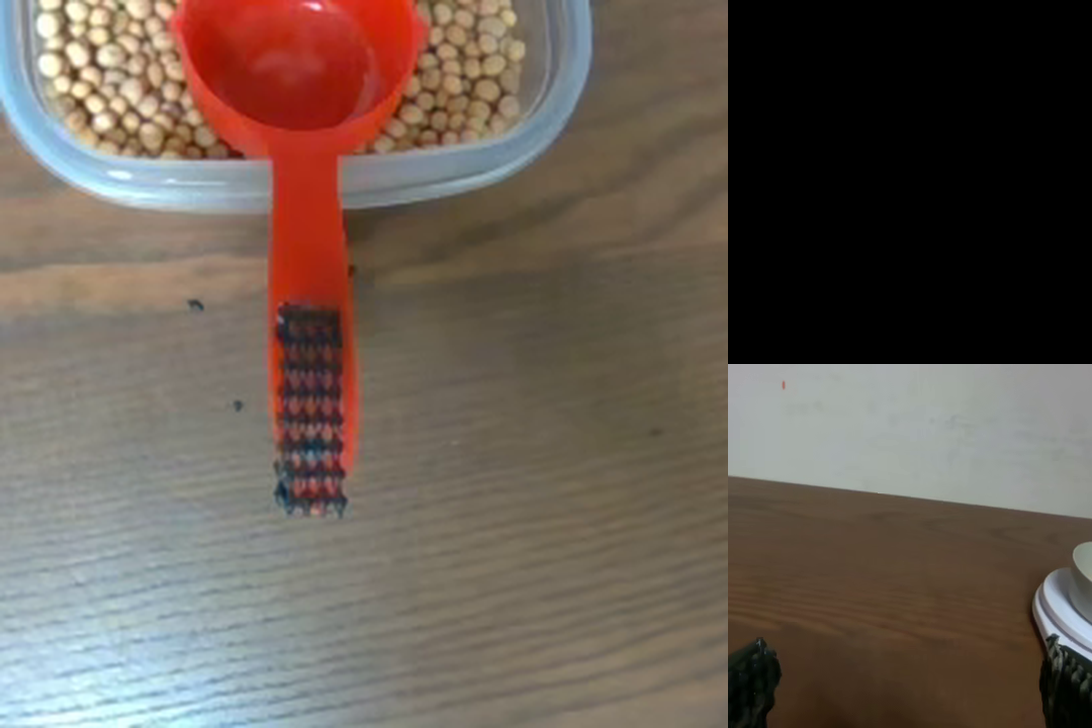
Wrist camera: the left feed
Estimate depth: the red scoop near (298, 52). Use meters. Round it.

0.23

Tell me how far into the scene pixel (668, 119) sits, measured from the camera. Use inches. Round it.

13

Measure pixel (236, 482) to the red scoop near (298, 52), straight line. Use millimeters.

136

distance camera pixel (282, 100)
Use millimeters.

229

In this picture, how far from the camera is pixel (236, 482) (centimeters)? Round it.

28

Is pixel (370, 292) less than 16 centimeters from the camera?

no

